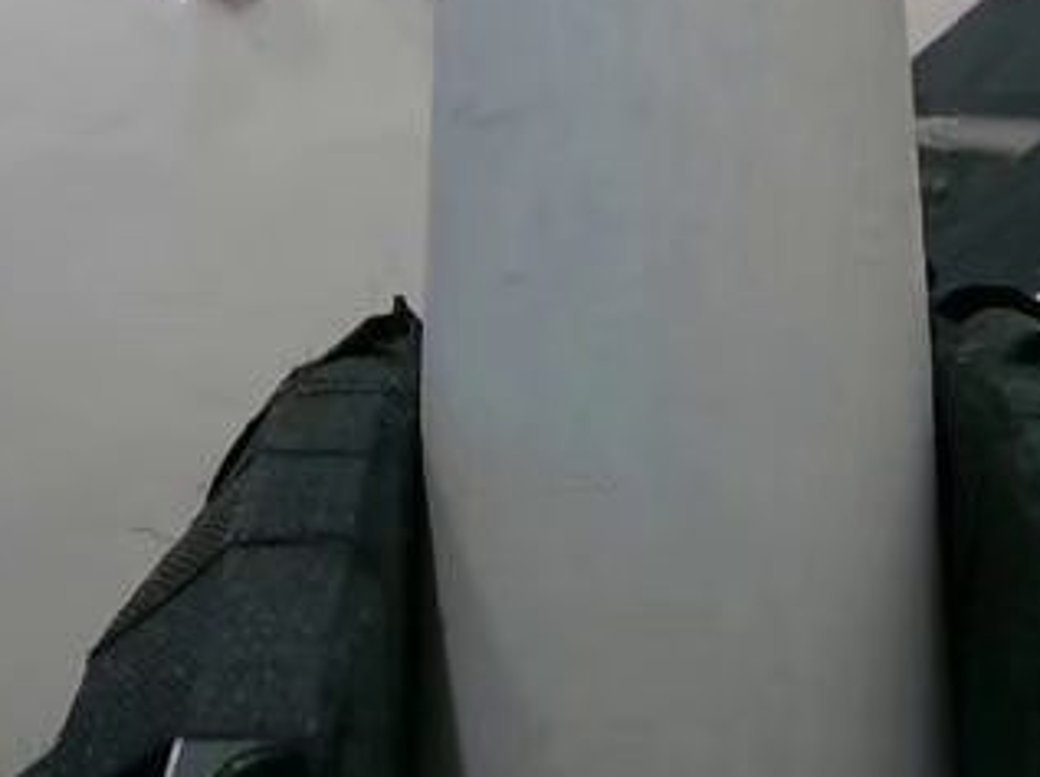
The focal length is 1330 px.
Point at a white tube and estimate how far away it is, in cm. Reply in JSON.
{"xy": [680, 427], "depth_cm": 7.3}
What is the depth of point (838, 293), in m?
0.08
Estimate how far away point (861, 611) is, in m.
0.07
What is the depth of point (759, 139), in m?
0.08
